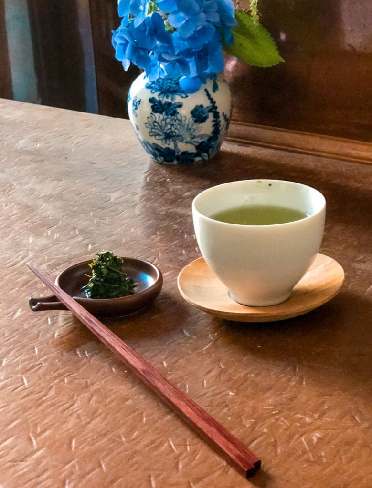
distance camera the dark wooden dish at (105, 305)
Measure in mm. Format: JSON
Answer:
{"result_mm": 632}
Depth-wise, which is further back, the white ceramic vase at (179, 118) or the wooden chopstick at (164, 389)? Format: JSON
Answer:
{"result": "white ceramic vase"}
In terms of distance to the camera, which is greater: point (307, 144) or point (298, 204)? Format: JSON
Answer:
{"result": "point (307, 144)"}
Camera distance of the wooden saucer at (228, 309) in mm? Format: JSON
Answer:
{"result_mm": 622}
